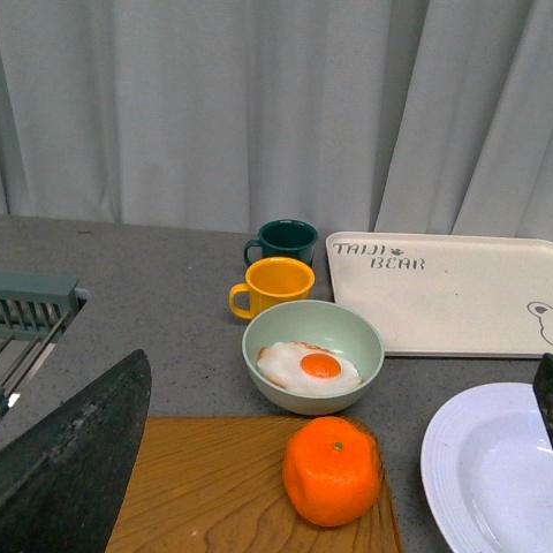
I want the one farther from the camera, the pale green bowl or the orange.
the pale green bowl
How wide is the orange, so I know how far to open the claw? Report lengths in centimeters. Round it. Say it as you would aloud.
seven centimetres
Of the wooden board near 206,490 and the plate near 439,296, which is a longer way from the camera?
the plate
What distance is there between the orange near 332,460 and the plate near 439,296? Report lengths in centimeters. Round it. Say it as you would aloud.
thirty-five centimetres
